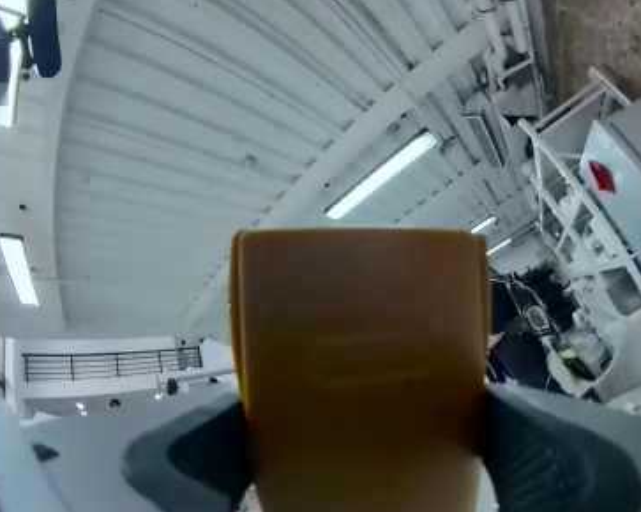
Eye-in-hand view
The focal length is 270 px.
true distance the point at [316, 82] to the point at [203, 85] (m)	0.79
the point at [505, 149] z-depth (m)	2.59
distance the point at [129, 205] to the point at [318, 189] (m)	1.76
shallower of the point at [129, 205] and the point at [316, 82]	point at [316, 82]
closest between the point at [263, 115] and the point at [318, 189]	point at [263, 115]
